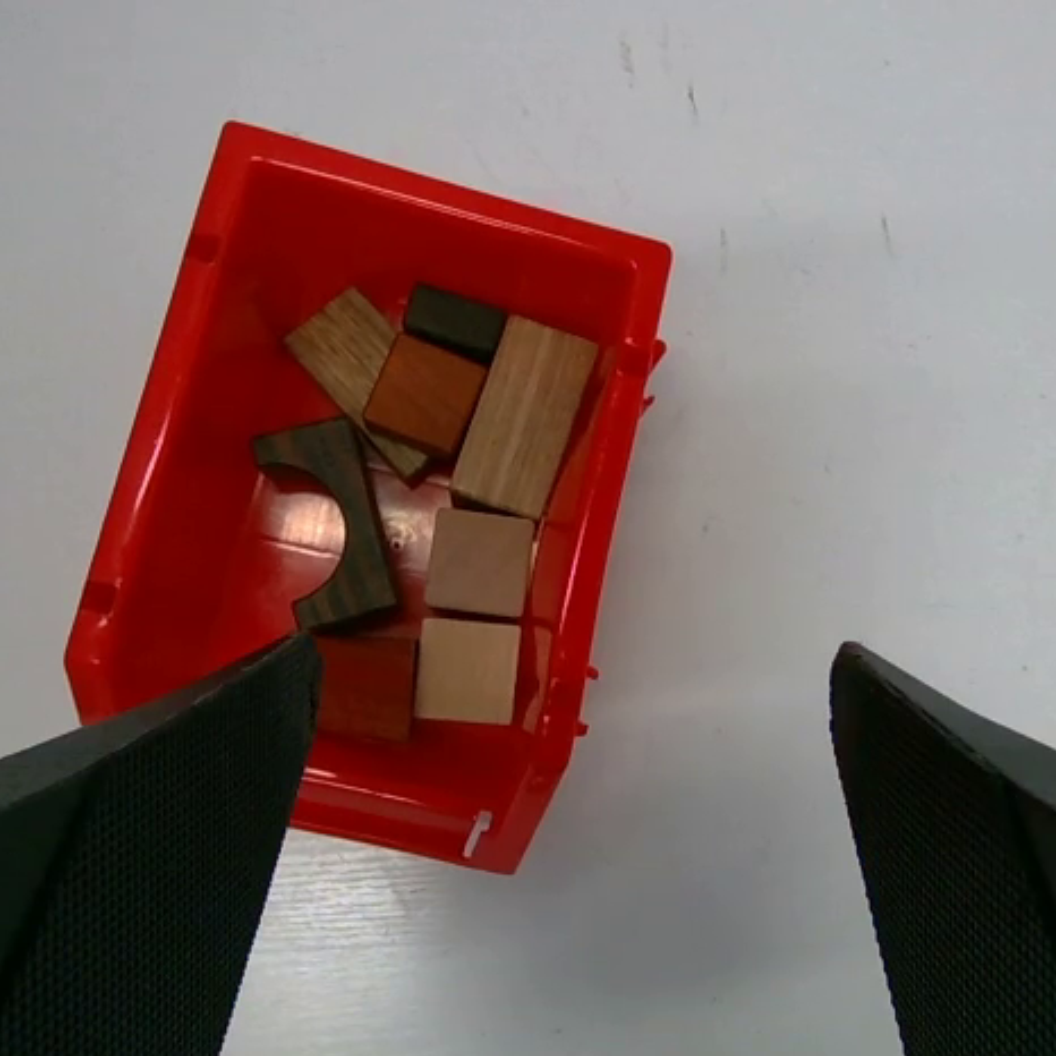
How wide is the reddish-brown cube at pixel <429, 386>, for grasping purposes?
The reddish-brown cube at pixel <429, 386>: about 0.030 metres.
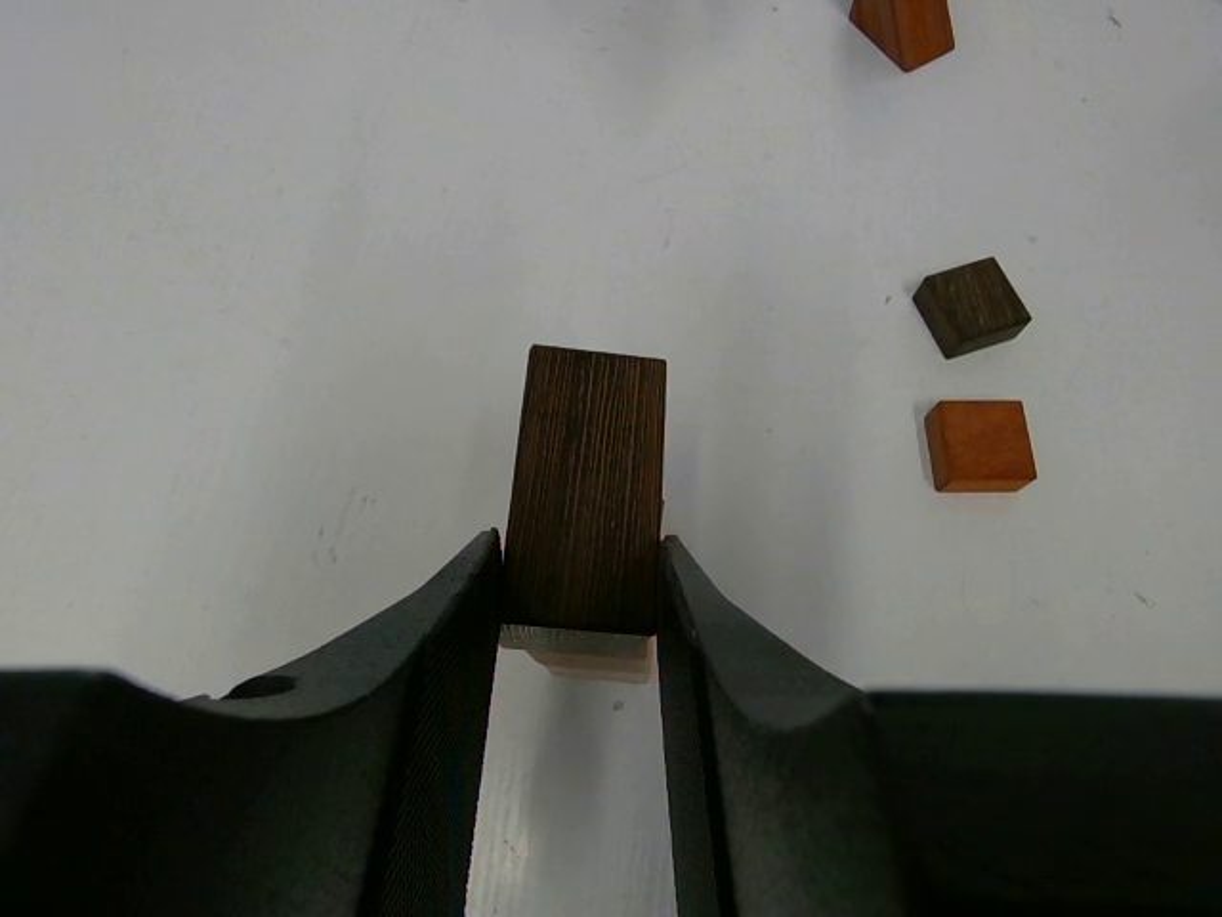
How wide is the dark brown block at pixel <587, 472>, for grasping purposes?
The dark brown block at pixel <587, 472>: about 0.029 metres.
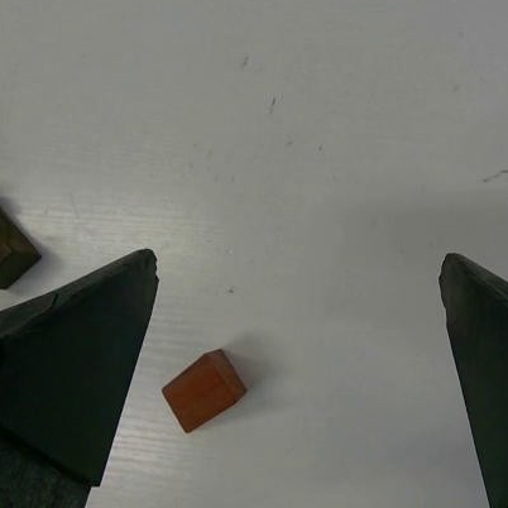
How wide is the reddish-brown block at pixel <207, 388>, for grasping purposes?
The reddish-brown block at pixel <207, 388>: about 0.029 metres.
